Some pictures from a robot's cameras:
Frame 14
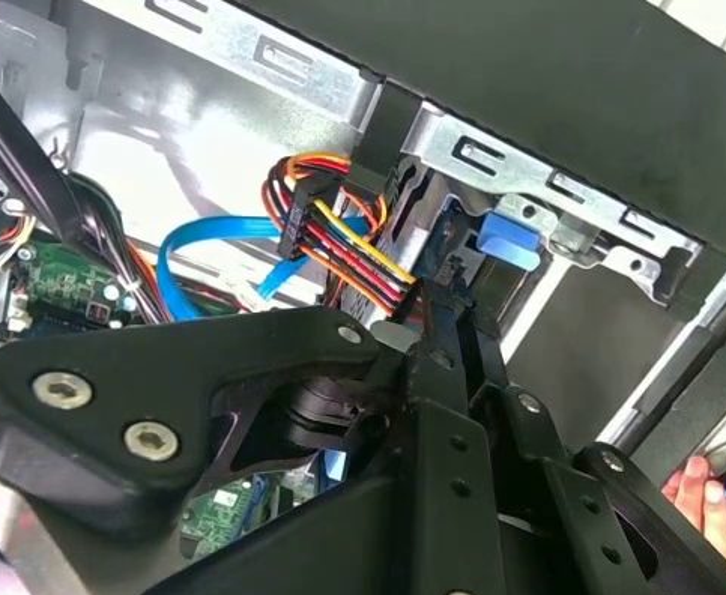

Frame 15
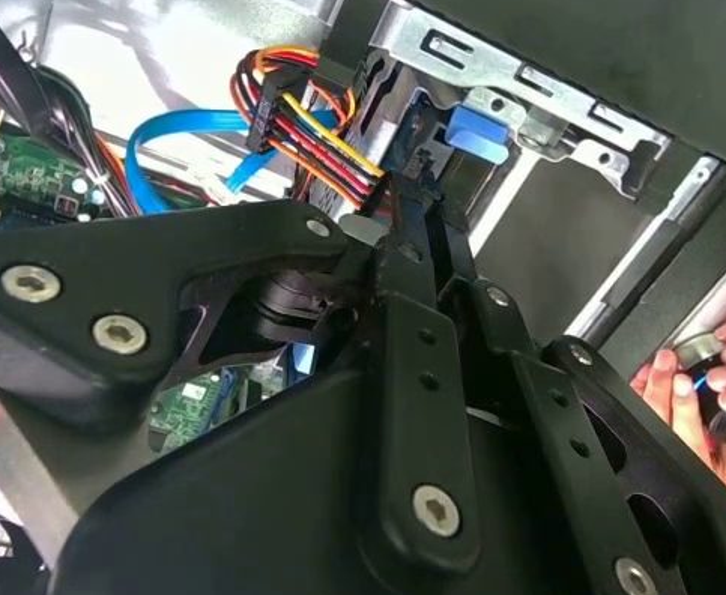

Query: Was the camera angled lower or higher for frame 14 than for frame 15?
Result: higher
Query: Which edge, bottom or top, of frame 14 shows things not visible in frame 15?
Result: top
